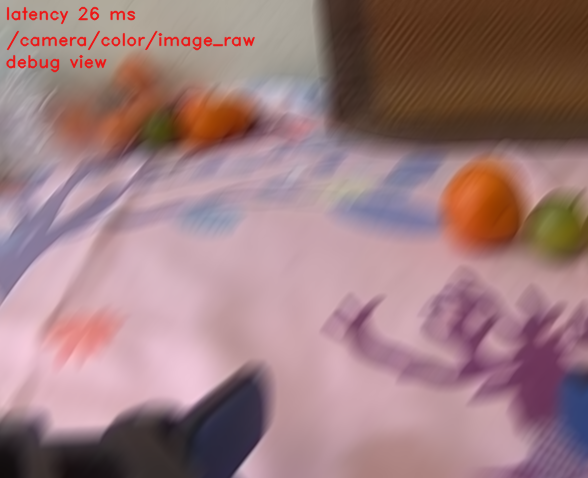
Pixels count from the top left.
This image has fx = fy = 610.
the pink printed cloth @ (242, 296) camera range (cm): 25.4
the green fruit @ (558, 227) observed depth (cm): 25.1
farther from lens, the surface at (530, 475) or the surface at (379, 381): surface at (379, 381)
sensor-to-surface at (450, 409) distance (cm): 18.5
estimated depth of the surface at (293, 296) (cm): 25.2
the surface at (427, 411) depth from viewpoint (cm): 18.6
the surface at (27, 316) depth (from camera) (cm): 24.7
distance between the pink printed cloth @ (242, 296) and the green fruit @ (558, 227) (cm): 14.0
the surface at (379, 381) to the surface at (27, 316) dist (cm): 15.3
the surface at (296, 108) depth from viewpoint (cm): 47.9
